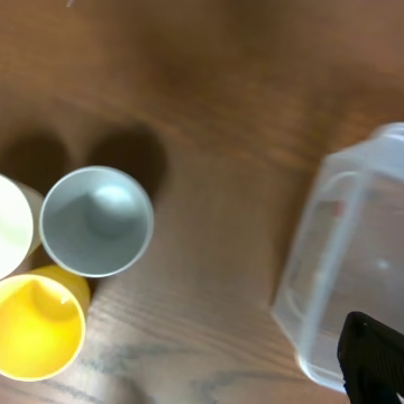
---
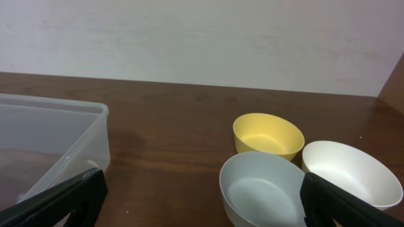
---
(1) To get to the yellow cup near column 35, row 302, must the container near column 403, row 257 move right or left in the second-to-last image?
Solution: left
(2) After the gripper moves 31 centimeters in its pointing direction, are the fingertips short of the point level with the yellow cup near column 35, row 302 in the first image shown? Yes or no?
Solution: no
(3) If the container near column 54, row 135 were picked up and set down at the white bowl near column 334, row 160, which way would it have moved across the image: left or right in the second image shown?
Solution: right
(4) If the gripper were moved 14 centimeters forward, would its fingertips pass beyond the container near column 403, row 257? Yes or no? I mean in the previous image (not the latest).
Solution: no
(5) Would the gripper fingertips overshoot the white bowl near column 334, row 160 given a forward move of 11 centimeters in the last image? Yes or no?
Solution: no
